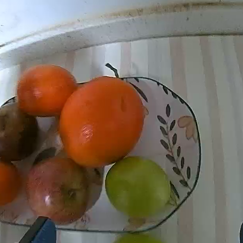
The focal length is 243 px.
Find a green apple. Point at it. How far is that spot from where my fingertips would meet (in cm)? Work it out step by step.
Where the fingertips would meet: at (149, 219), depth ≈ 12.9 cm
Green apple: at (137, 186), depth ≈ 19.3 cm
Forward = object depth − fingertip depth = 19.3 − 12.9 = 6.4 cm
Right of the fingertips ≈ -0.9 cm
Down from the fingertips ≈ -0.9 cm
Distance = √(forward² + right² + down²) = √(6.4² + (-0.9)² + (-0.9)²) = 6.5 cm
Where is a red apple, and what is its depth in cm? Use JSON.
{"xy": [57, 190], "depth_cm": 19.7}
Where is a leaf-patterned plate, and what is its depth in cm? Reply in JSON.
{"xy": [184, 137], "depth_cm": 23.6}
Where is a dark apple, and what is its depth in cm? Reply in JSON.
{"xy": [12, 133], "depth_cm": 22.5}
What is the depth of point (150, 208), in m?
0.20
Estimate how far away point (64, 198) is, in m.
0.20
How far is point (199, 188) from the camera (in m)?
0.24
